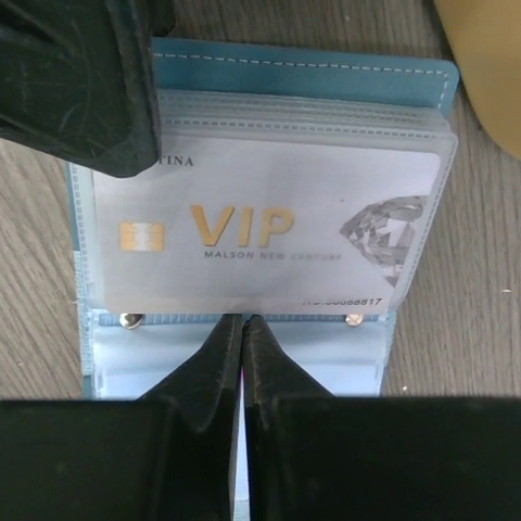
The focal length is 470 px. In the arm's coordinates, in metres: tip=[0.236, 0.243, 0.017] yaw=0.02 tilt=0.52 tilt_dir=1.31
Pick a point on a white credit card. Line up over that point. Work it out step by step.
White credit card: at (259, 227)
Going straight down, the gripper lands at: (237, 314)
Gap right in the image ≈ 0.003 m
Gap up in the image ≈ 0.036 m
Image right, in the arm's axes = (cos(yaw), sin(yaw)) = (cos(0.02), sin(0.02)) = (1.000, 0.020)
Image up, in the arm's axes = (-sin(yaw), cos(yaw)) = (-0.020, 1.000)
Move = gap right × image right + gap up × image up = 0.003 × (1.000, 0.020) + 0.036 × (-0.020, 1.000) = (0.002, 0.036) m
New position = tip + move = (0.236, 0.243) + (0.002, 0.036) = (0.238, 0.279) m
Length of the move = √(0.002² + 0.036²) = 0.036 m
Lined up before the move (within 0.02 m)? 0.036 ≥ 0.02, so no
